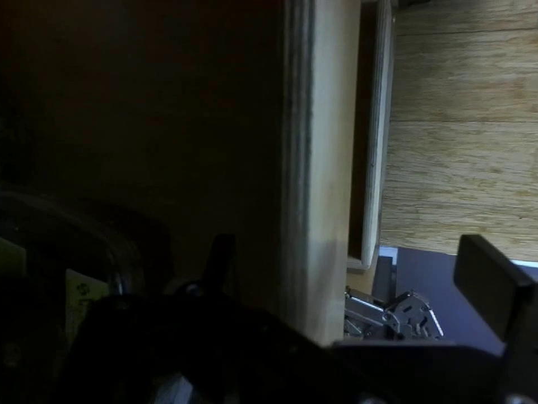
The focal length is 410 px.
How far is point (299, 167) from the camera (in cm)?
12.6
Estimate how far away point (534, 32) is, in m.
0.621
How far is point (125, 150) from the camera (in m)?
0.241
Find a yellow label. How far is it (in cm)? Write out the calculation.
Location: (7, 253)
Edges: (7, 240), (7, 274)
Size in pixels = 274 - 240 = 34 px
Actual size ≈ 1.7 cm
Depth = focal length * actual size / size in pixels = 410 * 1.7 / 34 = 20.5 cm
